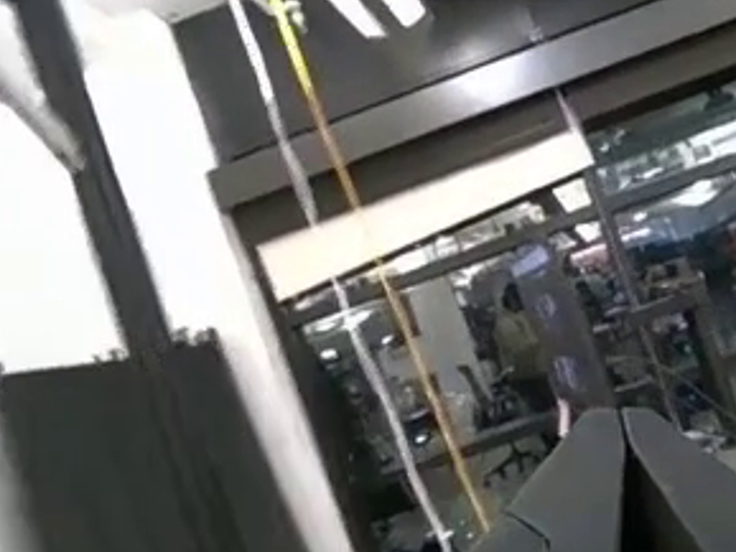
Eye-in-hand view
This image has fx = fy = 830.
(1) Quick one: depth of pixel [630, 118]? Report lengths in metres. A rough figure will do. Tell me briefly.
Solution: The distance from the camera to pixel [630, 118] is 4.06m.
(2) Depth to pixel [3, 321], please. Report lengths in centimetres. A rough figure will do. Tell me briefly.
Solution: The distance from the camera to pixel [3, 321] is 380cm.
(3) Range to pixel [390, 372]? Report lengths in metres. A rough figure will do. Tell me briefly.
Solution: The z-distance from the camera to pixel [390, 372] is 4.36m.
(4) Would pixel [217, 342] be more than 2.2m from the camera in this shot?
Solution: Yes
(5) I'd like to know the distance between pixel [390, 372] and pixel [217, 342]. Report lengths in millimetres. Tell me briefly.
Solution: The distance from pixel [390, 372] to pixel [217, 342] is 888mm.
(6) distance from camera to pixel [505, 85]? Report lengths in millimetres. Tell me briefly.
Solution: Pixel [505, 85] sits 4009mm from the camera.
